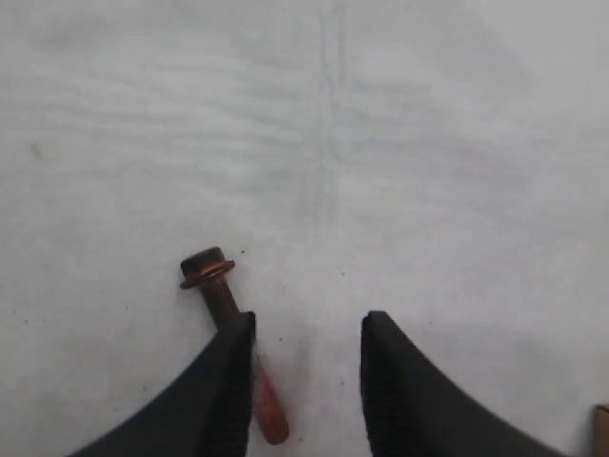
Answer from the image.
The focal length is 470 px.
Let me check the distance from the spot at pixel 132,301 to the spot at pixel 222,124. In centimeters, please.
7.2 cm
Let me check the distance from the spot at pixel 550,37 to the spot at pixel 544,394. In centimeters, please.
14.3 cm
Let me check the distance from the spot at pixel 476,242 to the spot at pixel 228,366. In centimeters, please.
13.0 cm
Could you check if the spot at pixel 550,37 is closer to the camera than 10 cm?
no
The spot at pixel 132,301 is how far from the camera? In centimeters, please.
16.9 cm
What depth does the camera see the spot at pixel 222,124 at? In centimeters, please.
17.5 cm
